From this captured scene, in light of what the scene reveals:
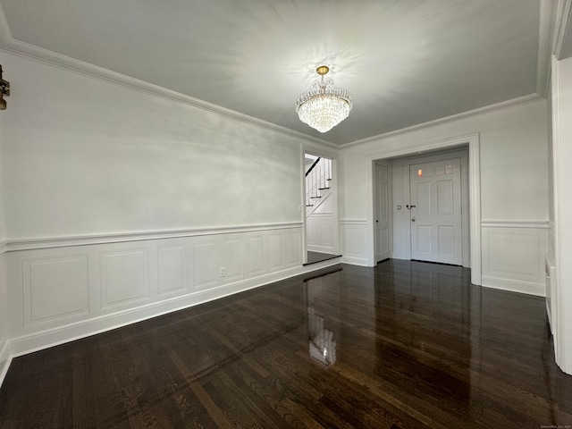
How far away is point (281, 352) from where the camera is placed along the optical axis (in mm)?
2006

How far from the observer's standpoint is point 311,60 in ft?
7.61

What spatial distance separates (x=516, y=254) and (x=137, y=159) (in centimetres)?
530

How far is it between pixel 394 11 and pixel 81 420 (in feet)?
11.4

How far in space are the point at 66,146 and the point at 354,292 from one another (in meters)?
3.86

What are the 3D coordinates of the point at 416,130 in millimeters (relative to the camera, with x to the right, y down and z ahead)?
(2432, -1552, 4305)

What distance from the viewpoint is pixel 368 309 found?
113 inches

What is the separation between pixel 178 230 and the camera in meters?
3.00

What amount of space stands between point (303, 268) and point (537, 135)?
4.08 metres

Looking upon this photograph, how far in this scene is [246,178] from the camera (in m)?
3.77

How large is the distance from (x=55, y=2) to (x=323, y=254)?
5462 mm

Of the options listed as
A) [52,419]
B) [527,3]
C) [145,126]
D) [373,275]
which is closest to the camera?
[52,419]

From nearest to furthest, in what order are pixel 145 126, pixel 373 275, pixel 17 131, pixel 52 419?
1. pixel 52 419
2. pixel 17 131
3. pixel 145 126
4. pixel 373 275

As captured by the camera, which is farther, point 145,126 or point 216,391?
point 145,126

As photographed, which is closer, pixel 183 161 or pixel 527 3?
pixel 527 3

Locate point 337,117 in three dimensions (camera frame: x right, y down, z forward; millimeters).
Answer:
(555, -1047, 2502)

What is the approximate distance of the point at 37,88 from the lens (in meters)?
2.16

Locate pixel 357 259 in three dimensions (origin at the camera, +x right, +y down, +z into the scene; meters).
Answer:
(1.60, 1.02, 5.21)

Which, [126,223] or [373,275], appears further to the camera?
[373,275]

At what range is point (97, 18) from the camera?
5.88 ft

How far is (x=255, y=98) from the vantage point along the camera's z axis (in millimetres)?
3111

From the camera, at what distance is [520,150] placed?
3.34m

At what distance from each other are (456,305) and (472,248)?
131 centimetres
